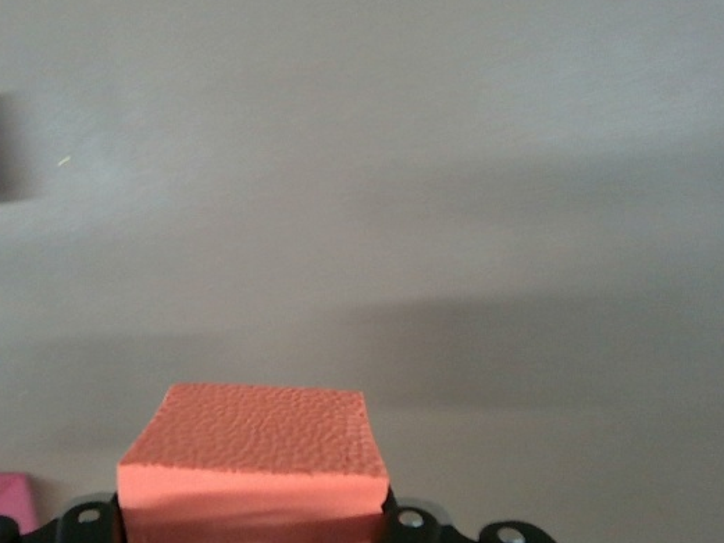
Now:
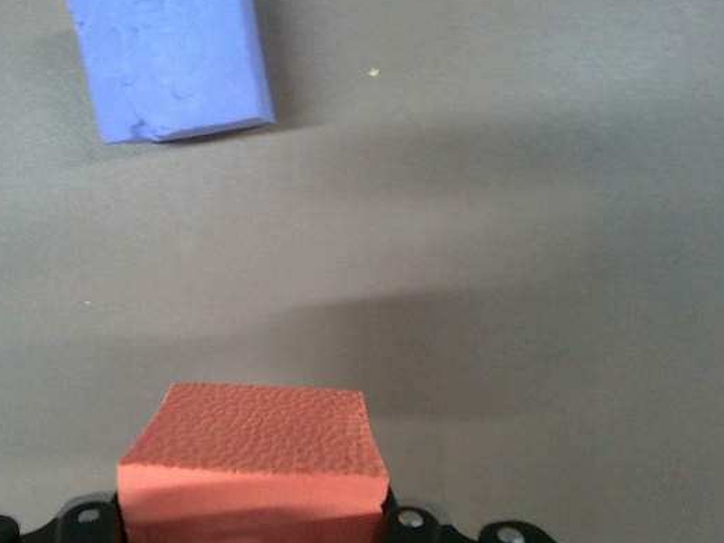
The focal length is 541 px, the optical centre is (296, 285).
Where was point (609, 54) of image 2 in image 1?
[243, 150]
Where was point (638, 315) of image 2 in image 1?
[295, 361]
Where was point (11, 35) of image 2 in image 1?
out of view
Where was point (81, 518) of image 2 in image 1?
on the gripper
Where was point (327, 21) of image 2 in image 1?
[26, 120]
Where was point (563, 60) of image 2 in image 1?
[208, 153]
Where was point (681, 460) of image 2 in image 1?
hidden
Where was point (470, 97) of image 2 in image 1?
[140, 181]
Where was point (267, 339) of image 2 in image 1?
[1, 368]
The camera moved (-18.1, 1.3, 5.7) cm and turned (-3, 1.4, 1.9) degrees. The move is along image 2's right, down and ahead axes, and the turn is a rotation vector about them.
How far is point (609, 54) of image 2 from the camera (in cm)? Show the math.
Same point in image 1: (243, 150)
Lens distortion: small
Corrected for the turn = (243, 150) rotated by (3, -1.4, -1.9) degrees = (224, 121)
Shift in x = 224 - 609 = -385 px
Pixels from centre = 224 - 296 = -72 px
Depth = (focal length * move right - pixels from centre * move ahead) / shift = (541 * (-18.1) - (-72) * 5.7) / (-385) = (-9792.1 - (-410.4)) / (-385) = -9381.7 / (-385) = 24.4 cm
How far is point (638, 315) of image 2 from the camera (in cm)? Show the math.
Same point in image 1: (295, 361)
Lens distortion: small
Corrected for the turn = (295, 361) rotated by (3, -1.4, -1.9) degrees = (284, 333)
Shift in x = 284 - 638 = -354 px
Pixels from centre = 284 - 296 = -12 px
Depth = (focal length * move right - pixels from centre * move ahead) / shift = (541 * (-18.1) - (-12) * 5.7) / (-354) = (-9792.1 - (-68.4)) / (-354) = -9723.7 / (-354) = 27.5 cm
